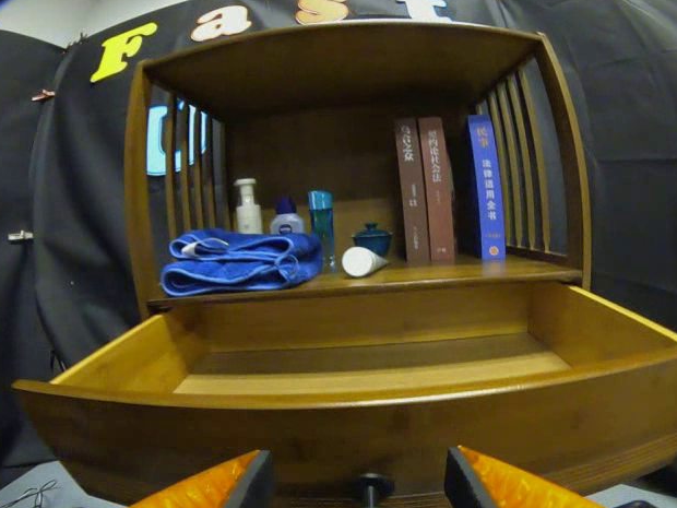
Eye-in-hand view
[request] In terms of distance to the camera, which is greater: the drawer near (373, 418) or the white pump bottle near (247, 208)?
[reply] white pump bottle
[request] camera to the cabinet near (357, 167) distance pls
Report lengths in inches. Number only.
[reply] 29.3
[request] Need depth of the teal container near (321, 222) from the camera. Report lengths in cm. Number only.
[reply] 63.5
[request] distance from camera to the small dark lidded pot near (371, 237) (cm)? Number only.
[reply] 61.2
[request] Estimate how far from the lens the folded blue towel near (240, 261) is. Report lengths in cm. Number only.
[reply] 42.0
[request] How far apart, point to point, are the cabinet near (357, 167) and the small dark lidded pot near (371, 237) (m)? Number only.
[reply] 0.224
